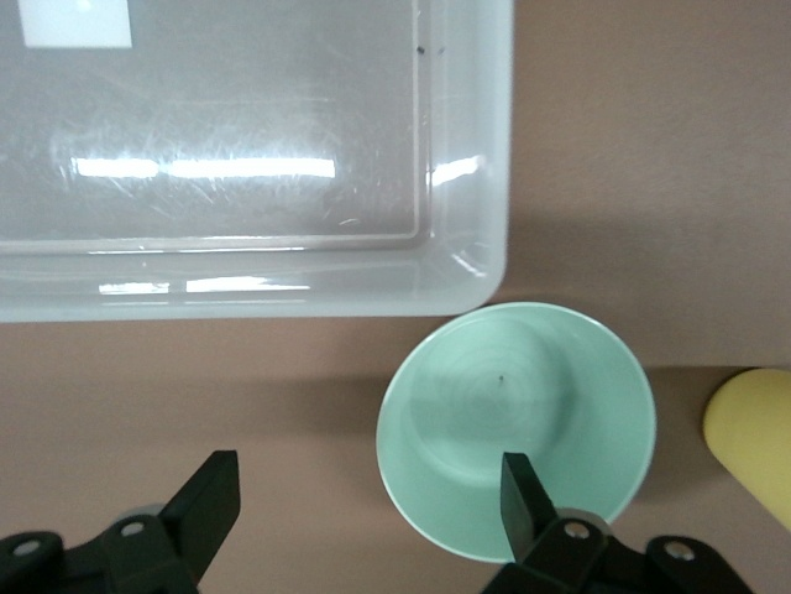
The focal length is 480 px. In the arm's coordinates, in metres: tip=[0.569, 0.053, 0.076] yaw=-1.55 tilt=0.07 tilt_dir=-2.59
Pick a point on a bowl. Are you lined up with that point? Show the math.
Bowl: at (518, 408)
Going straight down, the gripper lands at: (373, 401)
Gap right in the image ≈ 0.075 m
Gap up in the image ≈ -0.007 m
Image right, in the arm's axes = (cos(yaw), sin(yaw)) = (cos(-1.55), sin(-1.55)) = (0.021, -1.000)
Image up, in the arm's axes = (-sin(yaw), cos(yaw)) = (1.000, 0.021)
Move = gap right · image right + gap up · image up = 0.075 · (0.021, -1.000) + (-0.007) · (1.000, 0.021) = (-0.005, -0.075) m
Target = tip + move = (0.569, 0.053) + (-0.005, -0.075) = (0.564, -0.022) m
Distance to move = √((-0.005)² + (-0.075)²) = 0.075 m
Lined up (within 0.02 m)? 0.075 ≥ 0.02, so no
